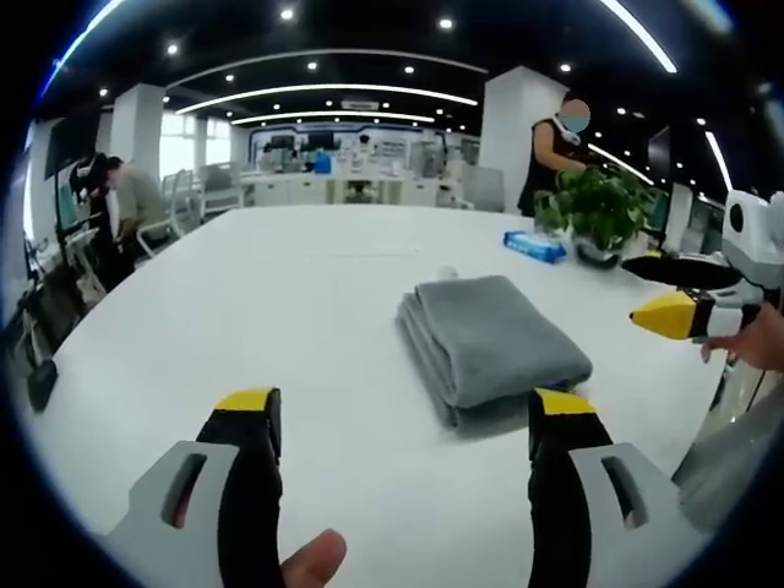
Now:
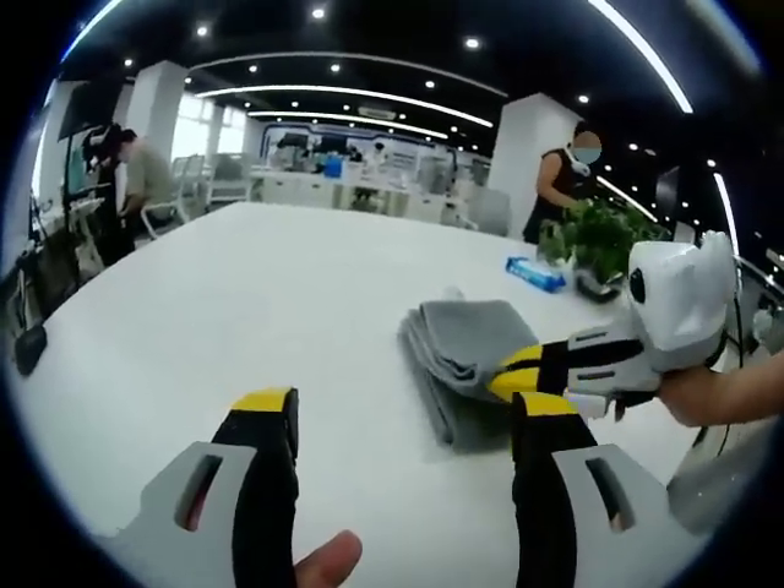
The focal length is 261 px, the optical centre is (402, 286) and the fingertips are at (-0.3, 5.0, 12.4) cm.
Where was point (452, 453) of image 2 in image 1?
[457, 435]
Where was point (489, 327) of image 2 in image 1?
[487, 304]
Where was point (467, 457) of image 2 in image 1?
[473, 439]
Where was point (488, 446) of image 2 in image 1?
[496, 427]
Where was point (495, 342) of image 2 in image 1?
[494, 319]
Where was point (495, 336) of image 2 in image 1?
[494, 312]
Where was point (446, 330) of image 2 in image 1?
[443, 311]
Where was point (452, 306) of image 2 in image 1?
[448, 287]
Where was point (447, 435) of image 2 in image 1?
[451, 418]
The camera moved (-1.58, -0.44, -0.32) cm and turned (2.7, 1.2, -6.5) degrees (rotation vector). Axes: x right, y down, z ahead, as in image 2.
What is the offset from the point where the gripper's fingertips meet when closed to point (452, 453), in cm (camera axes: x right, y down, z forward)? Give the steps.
In image 1: (457, 435)
Lens distortion: too large to triangulate
Depth: about 18.3 cm
Right of the camera: about 4.2 cm
Down from the camera: about 14.0 cm
From the fingertips = (right, down, depth) - fingertips = (4.2, 14.0, 18.3) - (-0.3, 5.0, 12.4) = (4.5, 9.0, 5.9) cm
Is that point where the fingertips would close? no
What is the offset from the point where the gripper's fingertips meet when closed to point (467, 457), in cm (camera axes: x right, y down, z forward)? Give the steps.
In image 1: (473, 439)
Lens distortion: too large to triangulate
Depth: about 18.0 cm
Right of the camera: about 5.5 cm
Down from the camera: about 14.4 cm
From the fingertips = (right, down, depth) - fingertips = (5.5, 14.4, 18.0) - (-0.3, 5.0, 12.4) = (5.8, 9.4, 5.6) cm
Is that point where the fingertips would close? no
